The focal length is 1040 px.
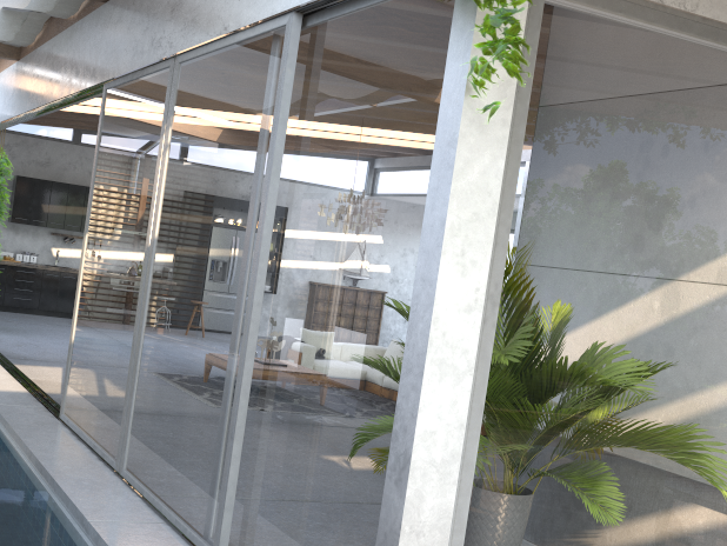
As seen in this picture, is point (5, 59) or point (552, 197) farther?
point (5, 59)

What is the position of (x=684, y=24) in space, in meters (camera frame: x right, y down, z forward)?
(1.21, -0.94, 4.10)

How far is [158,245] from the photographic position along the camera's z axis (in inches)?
256

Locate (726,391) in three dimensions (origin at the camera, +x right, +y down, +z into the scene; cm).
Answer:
(148, 49, 441)

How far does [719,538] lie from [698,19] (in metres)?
2.10

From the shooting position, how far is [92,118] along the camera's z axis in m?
16.2

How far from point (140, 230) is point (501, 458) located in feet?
12.2

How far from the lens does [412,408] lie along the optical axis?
3682 millimetres

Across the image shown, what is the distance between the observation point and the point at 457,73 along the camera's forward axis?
12.1 ft

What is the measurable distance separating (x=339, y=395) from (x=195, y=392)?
1.49 meters

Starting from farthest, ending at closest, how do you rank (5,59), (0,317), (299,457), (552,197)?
(0,317) > (5,59) > (299,457) > (552,197)

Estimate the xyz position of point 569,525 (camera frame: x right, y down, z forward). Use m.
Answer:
(0.79, 0.97, 4.08)

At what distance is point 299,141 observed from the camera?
503 centimetres

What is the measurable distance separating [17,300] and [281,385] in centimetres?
1335

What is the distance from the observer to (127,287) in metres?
7.01

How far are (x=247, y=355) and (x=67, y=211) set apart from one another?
1344 cm

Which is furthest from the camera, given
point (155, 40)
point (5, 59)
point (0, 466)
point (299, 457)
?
point (5, 59)

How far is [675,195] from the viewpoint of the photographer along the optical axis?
4.20 meters

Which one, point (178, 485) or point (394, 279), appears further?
point (178, 485)

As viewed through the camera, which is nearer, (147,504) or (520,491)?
(520,491)

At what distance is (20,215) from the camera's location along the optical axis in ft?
56.6

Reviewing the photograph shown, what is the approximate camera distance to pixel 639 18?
400cm

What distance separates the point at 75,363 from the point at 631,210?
520 cm
